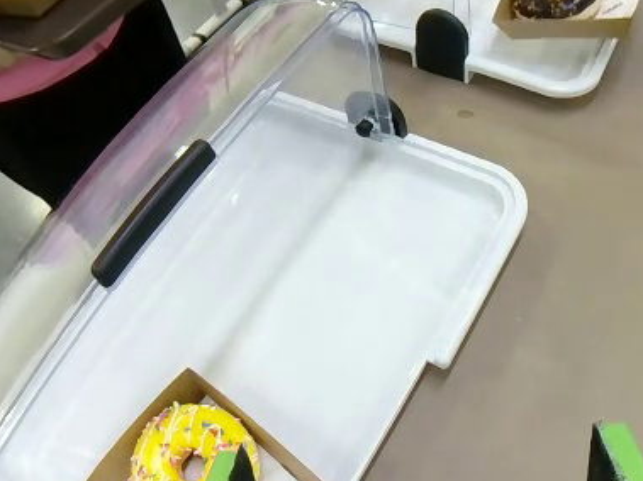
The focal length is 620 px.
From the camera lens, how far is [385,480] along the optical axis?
0.404m

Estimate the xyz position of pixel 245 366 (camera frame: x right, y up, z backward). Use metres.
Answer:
(-0.060, -0.096, -0.465)

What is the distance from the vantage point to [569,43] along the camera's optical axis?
58.3cm

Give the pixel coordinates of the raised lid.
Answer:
[119, 288]

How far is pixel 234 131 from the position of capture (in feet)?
1.166

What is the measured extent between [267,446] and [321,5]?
0.307 m

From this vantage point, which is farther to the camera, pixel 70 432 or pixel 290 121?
pixel 290 121

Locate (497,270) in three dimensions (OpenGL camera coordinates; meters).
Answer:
(0.130, -0.022, -0.441)

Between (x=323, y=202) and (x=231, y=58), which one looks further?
(x=323, y=202)

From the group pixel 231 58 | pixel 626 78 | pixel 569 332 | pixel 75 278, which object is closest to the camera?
pixel 75 278

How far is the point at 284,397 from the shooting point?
1.463ft

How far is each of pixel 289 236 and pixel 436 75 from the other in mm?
232

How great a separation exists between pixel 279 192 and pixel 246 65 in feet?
0.601

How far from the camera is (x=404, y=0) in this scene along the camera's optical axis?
22.95 inches

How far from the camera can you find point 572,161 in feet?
1.696

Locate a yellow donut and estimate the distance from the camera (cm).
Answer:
[160,441], 40.6 cm

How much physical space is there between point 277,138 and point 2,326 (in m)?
0.338

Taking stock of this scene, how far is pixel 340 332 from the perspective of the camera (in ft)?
1.526

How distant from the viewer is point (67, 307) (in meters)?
0.304
